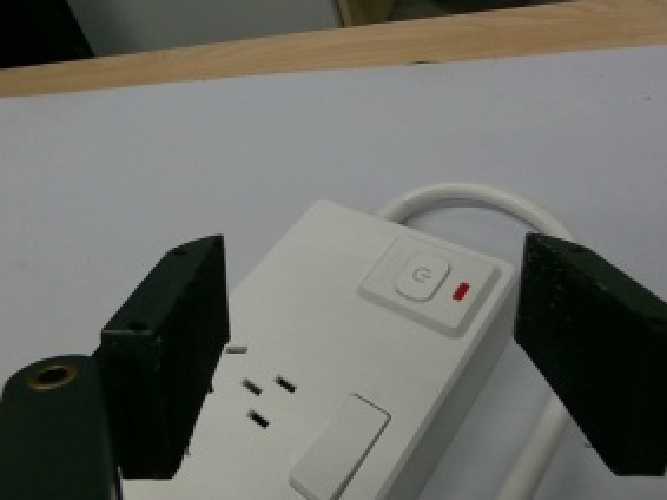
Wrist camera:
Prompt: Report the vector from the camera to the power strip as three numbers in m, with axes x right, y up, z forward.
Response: (0.013, -0.024, 0.162)

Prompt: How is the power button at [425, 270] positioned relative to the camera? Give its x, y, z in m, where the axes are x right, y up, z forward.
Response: (0.031, -0.011, 0.164)

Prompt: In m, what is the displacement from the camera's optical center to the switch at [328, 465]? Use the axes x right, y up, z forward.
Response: (0.000, -0.060, 0.133)

